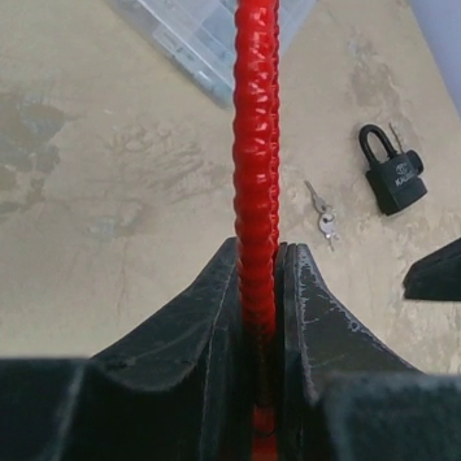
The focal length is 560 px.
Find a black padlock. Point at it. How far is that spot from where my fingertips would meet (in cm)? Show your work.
Where the fingertips would meet: at (270, 251), depth ≈ 14.8 cm
Black padlock: at (395, 181), depth ≈ 53.9 cm
Ahead = object depth − fingertip depth = 53.9 − 14.8 = 39.1 cm
Right of the fingertips ≈ 10.0 cm
Down from the fingertips ≈ -0.2 cm
Distance = √(ahead² + right² + down²) = √(39.1² + 10.0² + (-0.2)²) = 40.4 cm
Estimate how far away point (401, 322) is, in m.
0.52
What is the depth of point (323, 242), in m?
0.49
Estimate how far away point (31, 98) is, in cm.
35.7
